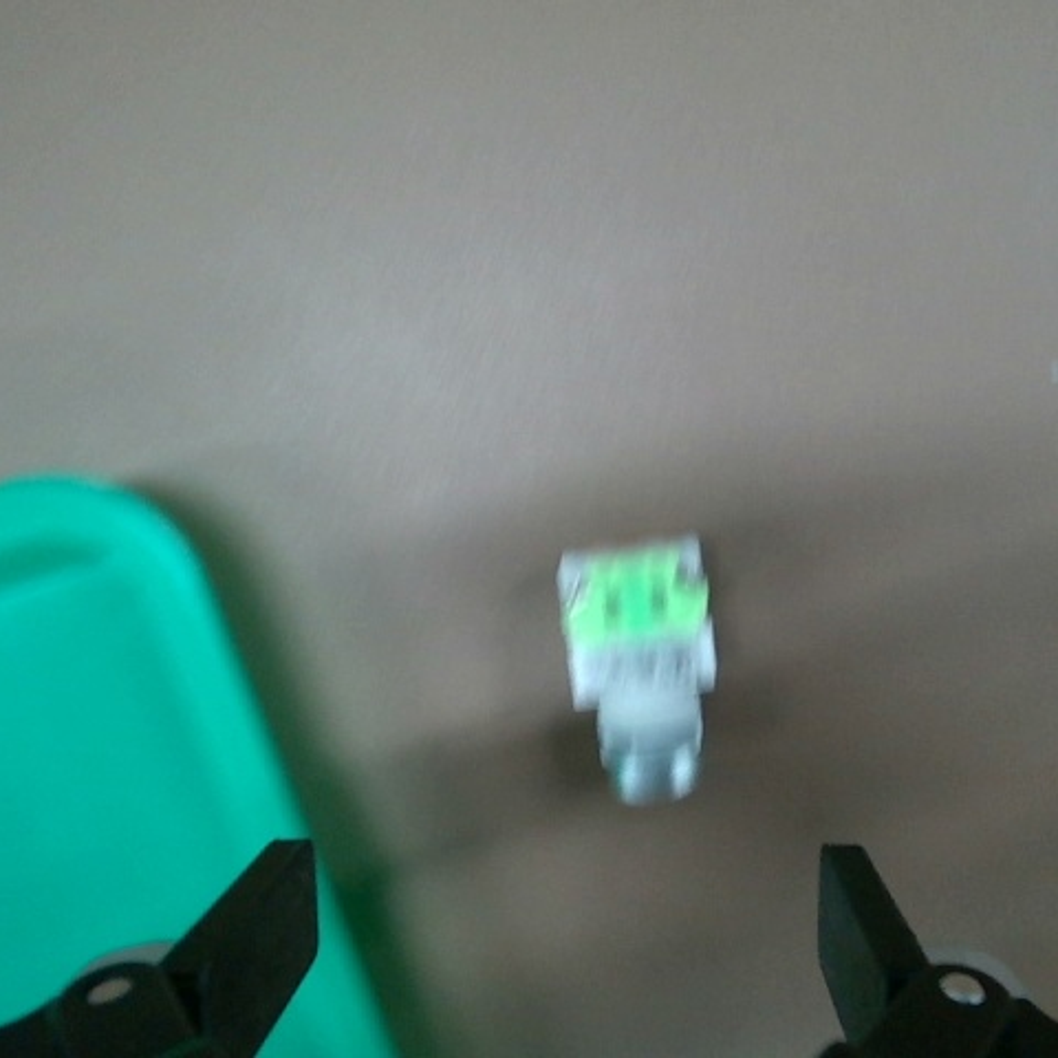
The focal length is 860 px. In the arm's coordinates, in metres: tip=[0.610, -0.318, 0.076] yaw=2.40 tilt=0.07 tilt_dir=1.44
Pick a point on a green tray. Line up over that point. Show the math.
Green tray: at (100, 783)
Where the gripper would land: (577, 708)
Gap right in the picture ~ -0.138 m
Gap up in the picture ~ -0.018 m
Picture right, in the arm's axes = (cos(yaw), sin(yaw)) = (cos(2.40), sin(2.40)) = (-0.737, 0.675)
Picture up, in the arm's axes = (-sin(yaw), cos(yaw)) = (-0.675, -0.737)
Move = gap right * picture right + gap up * picture up = -0.138 * (-0.737, 0.675) + (-0.018) * (-0.675, -0.737) = (0.114, -0.080) m
New position = tip + move = (0.610, -0.318) + (0.114, -0.080) = (0.724, -0.398) m
Distance to move = sqrt(0.114**2 + (-0.080)**2) = 0.139 m
Lined up to begin with (within 0.02 m)? 0.139 >= 0.02, so no
